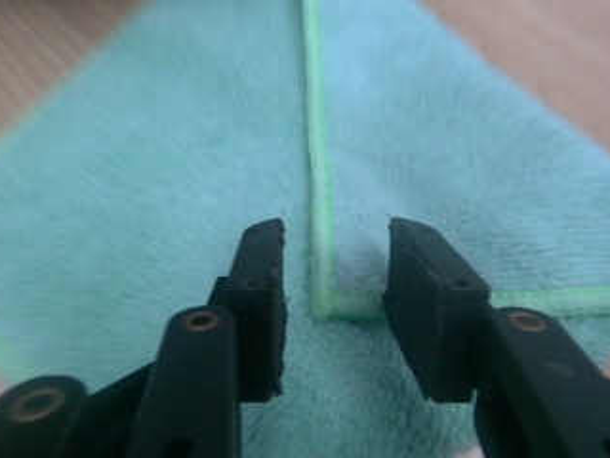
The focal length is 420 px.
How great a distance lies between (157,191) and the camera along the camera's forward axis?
146 millimetres

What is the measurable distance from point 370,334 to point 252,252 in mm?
41

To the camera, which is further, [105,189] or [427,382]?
[105,189]

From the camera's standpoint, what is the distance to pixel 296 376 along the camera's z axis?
0.103 m

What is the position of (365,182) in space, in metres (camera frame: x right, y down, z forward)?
(0.021, -0.016, 0.144)

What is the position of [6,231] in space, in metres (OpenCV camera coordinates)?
(-0.103, 0.001, 0.141)

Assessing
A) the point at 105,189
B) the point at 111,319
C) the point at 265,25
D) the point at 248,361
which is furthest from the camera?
the point at 265,25

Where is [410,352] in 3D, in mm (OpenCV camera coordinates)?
(22, 25, 85)

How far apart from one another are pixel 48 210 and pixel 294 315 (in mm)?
97

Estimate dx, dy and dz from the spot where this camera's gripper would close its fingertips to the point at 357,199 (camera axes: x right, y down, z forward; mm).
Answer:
(10, -16, 29)

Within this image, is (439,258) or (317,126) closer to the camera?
(439,258)

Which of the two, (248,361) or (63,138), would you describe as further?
(63,138)

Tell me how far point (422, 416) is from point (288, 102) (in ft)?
0.390

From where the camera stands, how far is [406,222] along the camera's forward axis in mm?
99

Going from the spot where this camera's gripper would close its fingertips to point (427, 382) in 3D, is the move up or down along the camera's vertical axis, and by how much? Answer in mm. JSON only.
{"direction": "down", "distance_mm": 22}

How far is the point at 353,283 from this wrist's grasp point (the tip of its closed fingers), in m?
0.012

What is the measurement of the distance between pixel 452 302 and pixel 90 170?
0.135 m

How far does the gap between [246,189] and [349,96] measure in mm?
56

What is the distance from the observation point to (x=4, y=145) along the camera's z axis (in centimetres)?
15.7

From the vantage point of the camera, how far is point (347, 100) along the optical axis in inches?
6.32

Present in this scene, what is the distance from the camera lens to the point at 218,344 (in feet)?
0.209

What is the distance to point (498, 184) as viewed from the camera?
0.468 feet

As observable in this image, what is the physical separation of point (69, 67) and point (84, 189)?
0.210 feet

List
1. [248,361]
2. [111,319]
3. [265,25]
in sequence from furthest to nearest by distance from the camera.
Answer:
[265,25] > [111,319] > [248,361]

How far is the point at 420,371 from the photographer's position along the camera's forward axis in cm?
8.1

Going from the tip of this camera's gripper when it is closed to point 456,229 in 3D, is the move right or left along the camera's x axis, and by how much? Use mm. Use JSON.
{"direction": "right", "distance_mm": 37}

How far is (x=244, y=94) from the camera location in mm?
164
